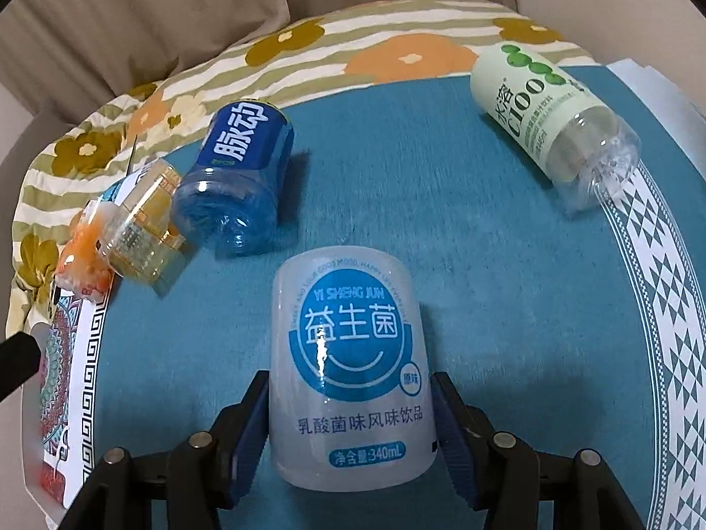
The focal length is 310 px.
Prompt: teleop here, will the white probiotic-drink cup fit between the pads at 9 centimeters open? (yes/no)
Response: yes

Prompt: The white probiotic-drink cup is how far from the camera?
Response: It's 8.7 centimeters away.

